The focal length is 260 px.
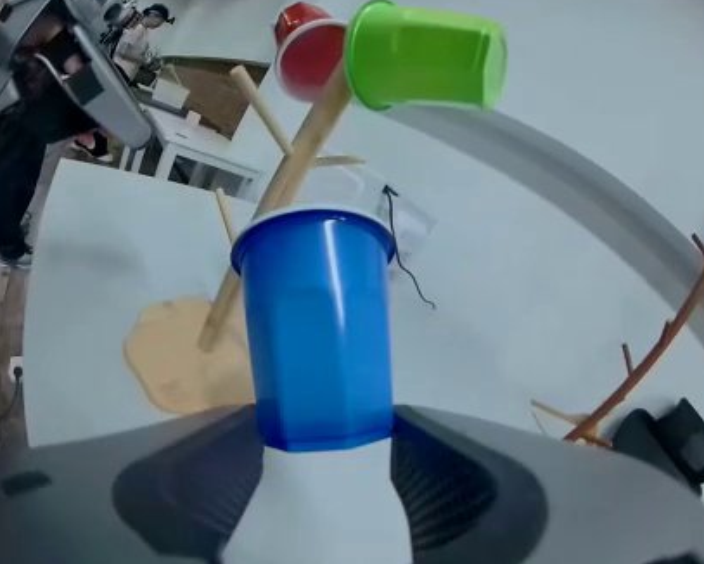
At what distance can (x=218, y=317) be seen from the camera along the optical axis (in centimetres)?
21.9

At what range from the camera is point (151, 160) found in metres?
2.120

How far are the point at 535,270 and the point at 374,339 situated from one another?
1000mm

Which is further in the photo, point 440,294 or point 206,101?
point 206,101

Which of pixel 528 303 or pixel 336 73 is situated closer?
pixel 336 73

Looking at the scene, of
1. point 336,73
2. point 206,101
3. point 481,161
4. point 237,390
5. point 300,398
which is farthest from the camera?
point 206,101

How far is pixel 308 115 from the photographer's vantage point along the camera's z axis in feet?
0.524

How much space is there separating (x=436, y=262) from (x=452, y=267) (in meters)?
0.066

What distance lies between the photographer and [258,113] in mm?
133

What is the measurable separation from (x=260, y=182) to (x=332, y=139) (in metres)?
0.489

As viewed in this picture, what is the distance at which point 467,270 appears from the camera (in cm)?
97.5

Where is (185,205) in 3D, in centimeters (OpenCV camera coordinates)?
(-36.0, -16.8, 48.7)

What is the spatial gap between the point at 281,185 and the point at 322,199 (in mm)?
464

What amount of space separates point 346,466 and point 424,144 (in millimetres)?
1206

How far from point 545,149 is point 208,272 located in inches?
44.42

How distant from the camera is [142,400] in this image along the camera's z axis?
0.165 m

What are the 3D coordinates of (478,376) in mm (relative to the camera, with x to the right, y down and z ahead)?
(344, 255, 660)

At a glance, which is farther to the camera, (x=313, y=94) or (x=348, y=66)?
(x=313, y=94)

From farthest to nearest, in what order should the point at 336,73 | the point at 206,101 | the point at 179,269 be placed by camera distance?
the point at 206,101, the point at 179,269, the point at 336,73

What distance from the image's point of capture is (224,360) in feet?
0.794

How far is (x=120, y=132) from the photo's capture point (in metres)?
0.121

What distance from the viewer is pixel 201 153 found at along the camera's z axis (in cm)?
101.6

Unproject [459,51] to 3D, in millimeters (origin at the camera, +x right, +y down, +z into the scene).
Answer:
(54, -108, 95)
